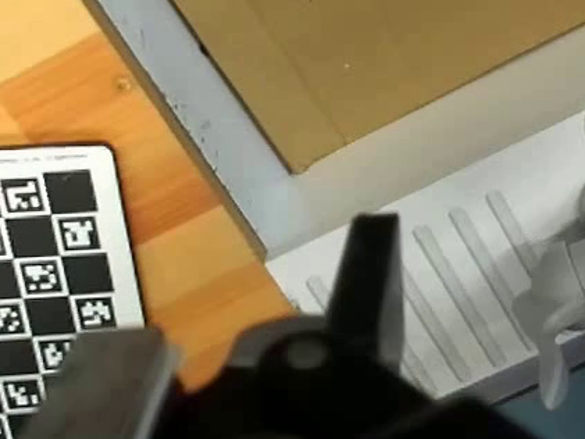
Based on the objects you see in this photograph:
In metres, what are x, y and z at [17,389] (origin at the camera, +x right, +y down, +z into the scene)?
(-0.128, 0.080, 0.537)

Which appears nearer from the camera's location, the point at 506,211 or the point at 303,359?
the point at 303,359

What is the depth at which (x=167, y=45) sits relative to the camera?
0.511 metres

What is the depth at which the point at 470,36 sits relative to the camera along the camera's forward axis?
1.743 feet

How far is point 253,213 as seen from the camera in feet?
1.689

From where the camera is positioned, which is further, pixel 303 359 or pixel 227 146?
pixel 227 146

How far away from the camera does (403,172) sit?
19.59 inches

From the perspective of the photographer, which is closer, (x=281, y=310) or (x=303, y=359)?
(x=303, y=359)

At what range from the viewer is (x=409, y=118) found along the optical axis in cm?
55.5

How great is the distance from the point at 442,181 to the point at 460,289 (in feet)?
0.188

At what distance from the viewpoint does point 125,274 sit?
501 mm

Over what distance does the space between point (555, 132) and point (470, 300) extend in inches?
3.74

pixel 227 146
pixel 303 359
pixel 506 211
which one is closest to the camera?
pixel 303 359

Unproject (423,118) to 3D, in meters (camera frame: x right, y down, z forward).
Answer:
(0.069, -0.054, 0.544)

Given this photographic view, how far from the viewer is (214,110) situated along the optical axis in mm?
530

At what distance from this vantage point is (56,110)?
1.543ft

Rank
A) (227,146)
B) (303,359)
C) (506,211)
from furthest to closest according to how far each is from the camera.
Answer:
1. (227,146)
2. (506,211)
3. (303,359)

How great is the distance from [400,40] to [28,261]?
0.687ft

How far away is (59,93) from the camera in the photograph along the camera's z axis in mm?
466

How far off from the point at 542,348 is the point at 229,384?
292 mm

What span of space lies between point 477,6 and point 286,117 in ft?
0.398

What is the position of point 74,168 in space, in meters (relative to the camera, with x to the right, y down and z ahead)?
(-0.093, -0.023, 0.478)

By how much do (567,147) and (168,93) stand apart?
0.604 ft
